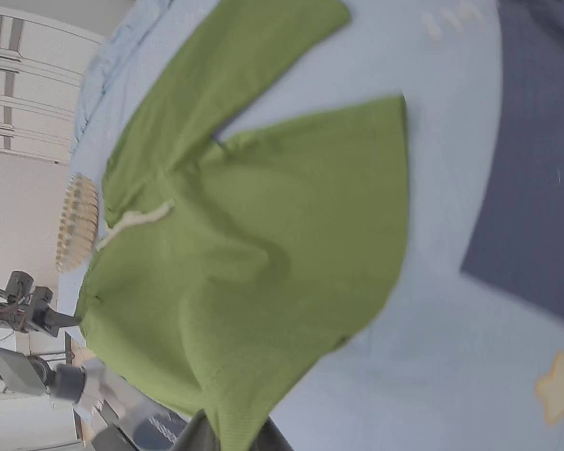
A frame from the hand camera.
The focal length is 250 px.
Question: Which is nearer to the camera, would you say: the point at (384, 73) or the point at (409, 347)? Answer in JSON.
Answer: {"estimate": "point at (409, 347)"}

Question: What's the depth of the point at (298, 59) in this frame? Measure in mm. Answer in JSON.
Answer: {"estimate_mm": 230}

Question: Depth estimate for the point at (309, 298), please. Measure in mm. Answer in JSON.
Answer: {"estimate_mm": 159}

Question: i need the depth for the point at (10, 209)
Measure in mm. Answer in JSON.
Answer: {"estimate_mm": 1711}

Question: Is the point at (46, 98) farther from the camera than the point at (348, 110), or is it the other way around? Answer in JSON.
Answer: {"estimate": "point at (46, 98)"}

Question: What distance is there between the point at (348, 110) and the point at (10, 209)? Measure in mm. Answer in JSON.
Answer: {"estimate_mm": 3275}

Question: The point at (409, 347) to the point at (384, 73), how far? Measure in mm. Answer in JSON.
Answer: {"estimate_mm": 189}

